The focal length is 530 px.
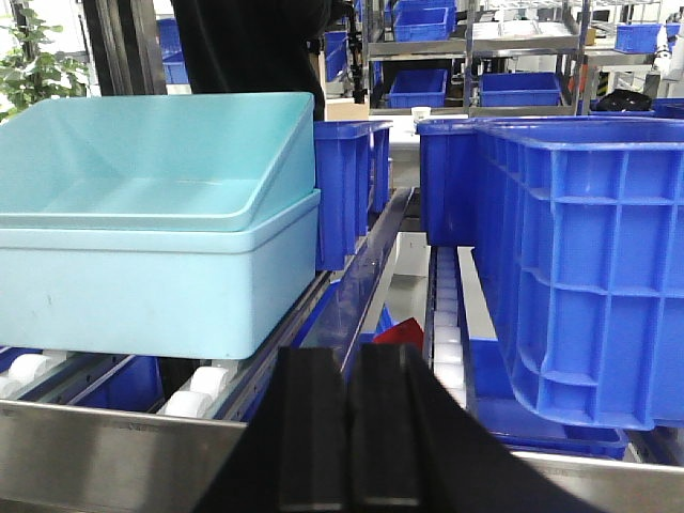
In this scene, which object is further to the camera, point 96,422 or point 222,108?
point 222,108

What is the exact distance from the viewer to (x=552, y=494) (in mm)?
67

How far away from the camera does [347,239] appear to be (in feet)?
2.109

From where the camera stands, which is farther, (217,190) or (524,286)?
(217,190)

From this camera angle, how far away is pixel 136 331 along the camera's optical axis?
41.5 cm

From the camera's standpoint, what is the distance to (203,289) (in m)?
0.394

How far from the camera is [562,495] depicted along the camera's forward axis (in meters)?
0.067

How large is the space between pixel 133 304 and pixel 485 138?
40.8 centimetres

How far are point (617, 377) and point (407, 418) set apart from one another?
26.6 cm

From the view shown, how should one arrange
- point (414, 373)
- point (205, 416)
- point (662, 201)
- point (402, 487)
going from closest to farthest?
point (402, 487), point (414, 373), point (662, 201), point (205, 416)

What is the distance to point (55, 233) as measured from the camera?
391mm

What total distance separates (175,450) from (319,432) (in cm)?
25.3

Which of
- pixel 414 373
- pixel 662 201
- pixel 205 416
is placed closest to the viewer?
pixel 414 373

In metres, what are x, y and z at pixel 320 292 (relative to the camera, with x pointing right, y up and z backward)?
(-0.025, -0.060, -0.604)

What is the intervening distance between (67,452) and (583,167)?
1.064ft

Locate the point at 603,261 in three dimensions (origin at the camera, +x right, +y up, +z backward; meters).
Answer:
(0.143, -0.012, -0.293)

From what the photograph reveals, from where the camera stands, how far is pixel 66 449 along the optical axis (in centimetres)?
29.9

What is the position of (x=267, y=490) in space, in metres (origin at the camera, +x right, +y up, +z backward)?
(-0.010, -0.034, -0.072)

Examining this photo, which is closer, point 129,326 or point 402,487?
point 402,487

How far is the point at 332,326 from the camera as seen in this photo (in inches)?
19.11

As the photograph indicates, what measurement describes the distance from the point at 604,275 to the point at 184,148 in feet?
1.546

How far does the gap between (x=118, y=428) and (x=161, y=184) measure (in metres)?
0.364

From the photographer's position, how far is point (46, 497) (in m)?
0.339
